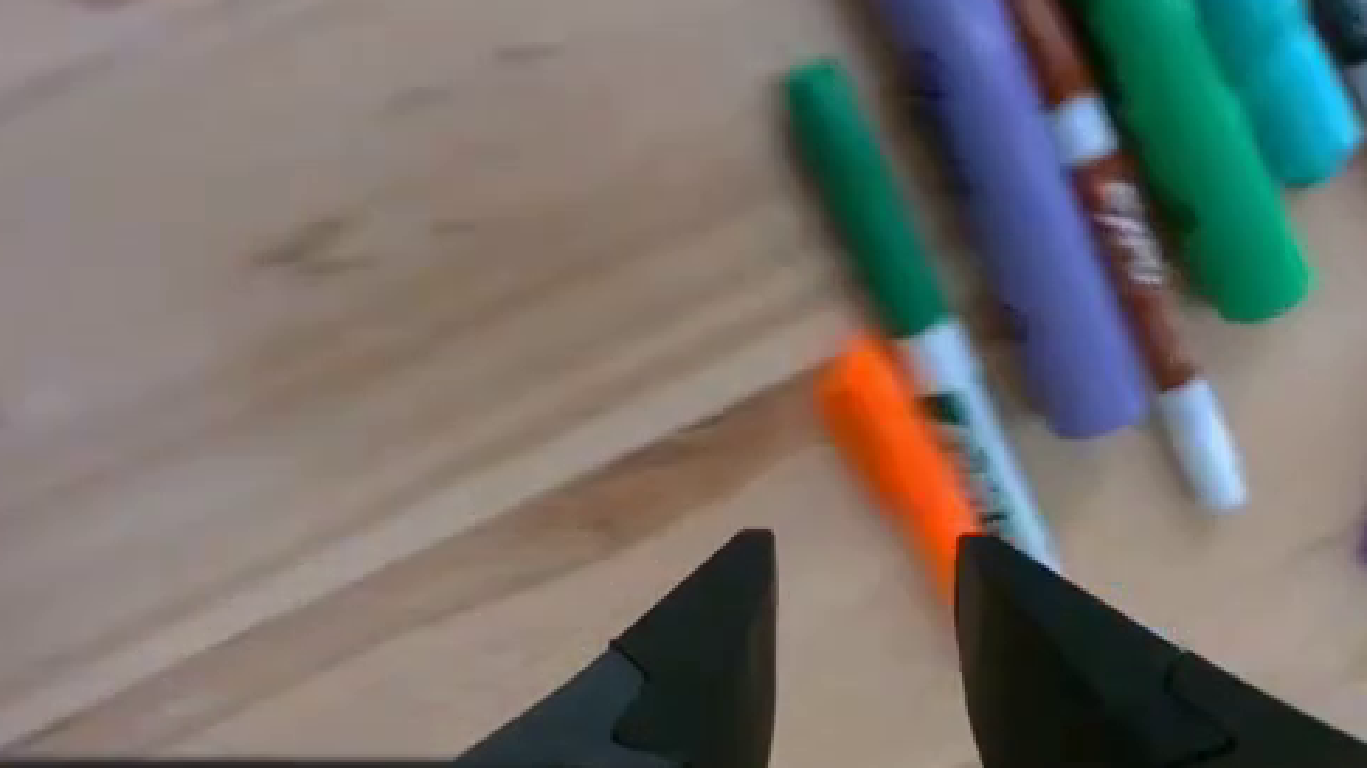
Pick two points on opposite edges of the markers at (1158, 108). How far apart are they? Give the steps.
True span ~ 2.0 cm
Endpoints: (1117, 127), (1227, 77)
Span in the image = sqrt((1227 - 1117)**2 + (127 - 77)**2) = 121 px
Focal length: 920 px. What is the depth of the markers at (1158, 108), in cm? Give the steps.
Distance from the camera = focal length * true span / span in the image = 920 * 2.0 / 121 = 15.2 cm
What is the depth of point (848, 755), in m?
0.196
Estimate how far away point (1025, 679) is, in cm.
8.3
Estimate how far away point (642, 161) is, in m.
0.151
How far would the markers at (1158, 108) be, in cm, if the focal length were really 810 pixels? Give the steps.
Distance from the camera = focal length * true span / span in the image = 810 * 2.0 / 121 = 13.4 cm
